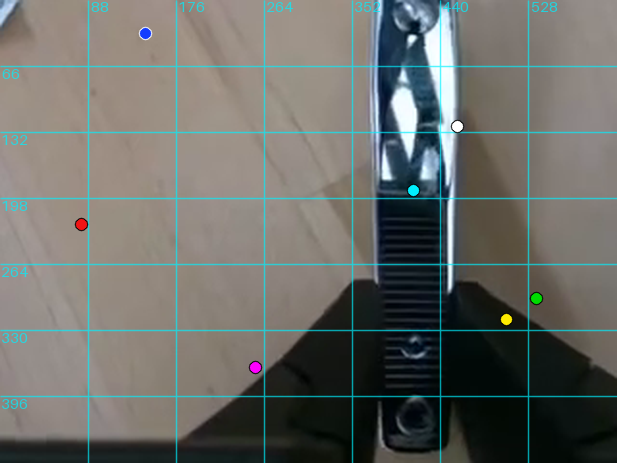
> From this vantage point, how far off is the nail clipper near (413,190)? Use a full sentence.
In camera coordinates, the nail clipper near (413,190) has a depth of 95 millimeters.
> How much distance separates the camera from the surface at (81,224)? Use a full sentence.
From where the picture was taken, the surface at (81,224) is about 105 millimeters away.
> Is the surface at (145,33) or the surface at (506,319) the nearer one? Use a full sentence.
Of the surface at (145,33) and the surface at (506,319), the shallower in depth is the surface at (506,319).
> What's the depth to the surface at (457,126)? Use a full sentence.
Seen from the camera, the surface at (457,126) lies at a depth of 95 millimeters.
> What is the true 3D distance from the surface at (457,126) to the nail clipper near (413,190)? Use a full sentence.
The direct distance between the surface at (457,126) and the nail clipper near (413,190) works out to 12 millimeters.
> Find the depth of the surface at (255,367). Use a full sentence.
The scene depth at the surface at (255,367) is 99 millimeters.
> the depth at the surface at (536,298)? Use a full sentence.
Measured from the camera, the surface at (536,298) is 97 millimeters away.
